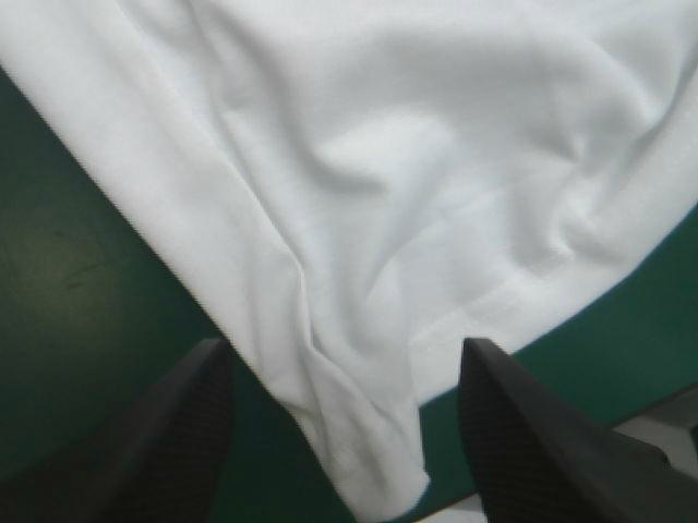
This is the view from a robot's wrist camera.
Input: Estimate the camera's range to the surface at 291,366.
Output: roughly 15.9 centimetres
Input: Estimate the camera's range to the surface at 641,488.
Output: roughly 6.5 centimetres
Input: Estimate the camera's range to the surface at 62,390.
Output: roughly 16.1 centimetres
